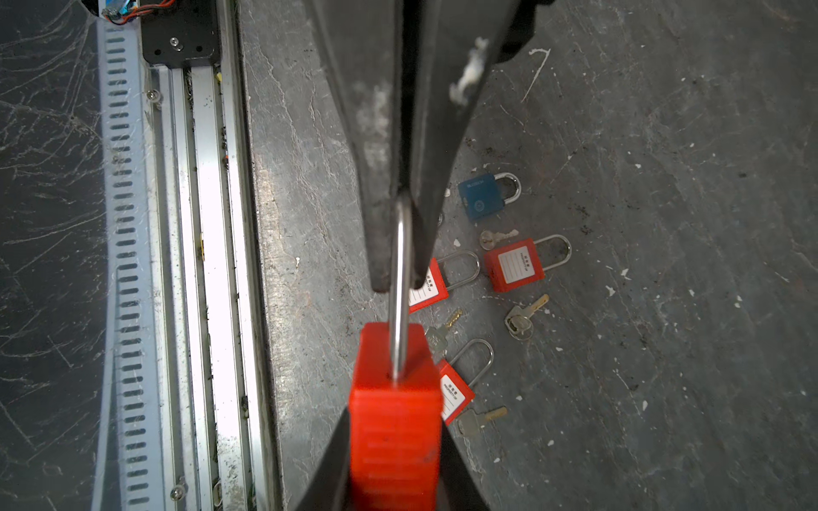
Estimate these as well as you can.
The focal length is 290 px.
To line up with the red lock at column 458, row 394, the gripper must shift right.
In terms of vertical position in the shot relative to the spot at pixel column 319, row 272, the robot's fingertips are further down.
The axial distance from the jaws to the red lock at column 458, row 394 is 119 millimeters.
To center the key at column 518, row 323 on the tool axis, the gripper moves 130 millimeters right and 100 millimeters down.
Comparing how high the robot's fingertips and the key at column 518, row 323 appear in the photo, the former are lower.
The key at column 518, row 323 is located 233 millimeters from the end effector's fingertips.
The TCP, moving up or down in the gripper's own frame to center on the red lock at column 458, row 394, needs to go 138 millimeters down.
